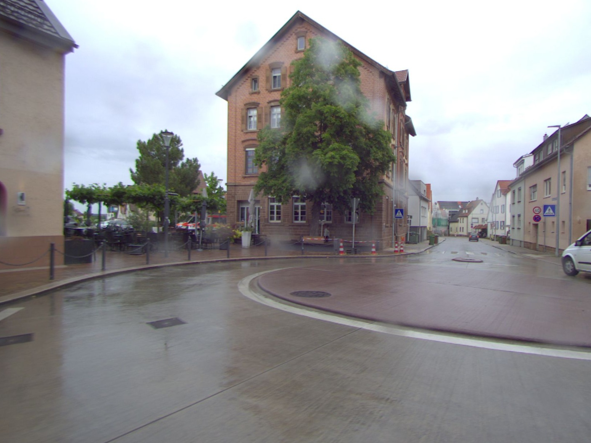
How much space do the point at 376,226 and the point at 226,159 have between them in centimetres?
1377

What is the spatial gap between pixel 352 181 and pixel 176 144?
3156 centimetres

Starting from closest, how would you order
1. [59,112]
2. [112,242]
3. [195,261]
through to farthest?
[59,112] < [195,261] < [112,242]

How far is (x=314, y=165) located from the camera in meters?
20.0

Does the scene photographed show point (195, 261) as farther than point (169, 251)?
No

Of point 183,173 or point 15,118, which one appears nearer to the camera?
point 15,118

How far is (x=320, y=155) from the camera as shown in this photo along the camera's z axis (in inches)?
775

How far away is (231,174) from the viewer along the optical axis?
3187 centimetres

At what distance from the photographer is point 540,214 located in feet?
93.5

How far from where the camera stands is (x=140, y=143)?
47859 mm

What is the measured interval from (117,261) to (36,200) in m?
2.82

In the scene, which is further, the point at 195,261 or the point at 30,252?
the point at 195,261

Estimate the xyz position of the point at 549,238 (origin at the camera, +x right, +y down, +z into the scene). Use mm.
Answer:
(18923, 1224, 26928)

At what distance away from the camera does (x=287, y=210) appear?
1179 inches

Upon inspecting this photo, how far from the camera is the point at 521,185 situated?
36.7 meters

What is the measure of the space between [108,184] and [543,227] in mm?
30445

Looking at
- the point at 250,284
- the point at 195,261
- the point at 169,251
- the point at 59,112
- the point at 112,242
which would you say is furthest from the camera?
the point at 112,242

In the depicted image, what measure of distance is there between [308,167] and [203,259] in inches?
338

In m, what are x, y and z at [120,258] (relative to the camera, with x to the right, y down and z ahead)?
(-5.98, 1.23, 13.21)

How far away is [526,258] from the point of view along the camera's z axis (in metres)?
28.9

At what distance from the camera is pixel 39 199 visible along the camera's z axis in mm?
11686

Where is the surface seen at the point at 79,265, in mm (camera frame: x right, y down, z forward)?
(-6170, 1210, 11100)

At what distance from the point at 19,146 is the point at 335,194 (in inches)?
668
